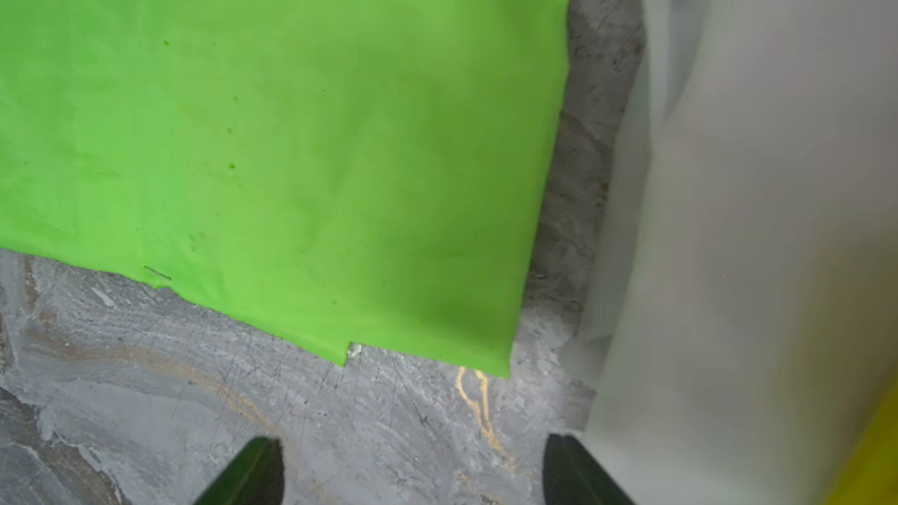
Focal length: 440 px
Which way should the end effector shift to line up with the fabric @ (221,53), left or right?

Left.

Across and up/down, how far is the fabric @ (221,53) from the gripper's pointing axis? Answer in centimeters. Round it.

Left: 6 cm, up: 7 cm.

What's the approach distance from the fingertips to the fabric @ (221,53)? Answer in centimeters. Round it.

7 cm.

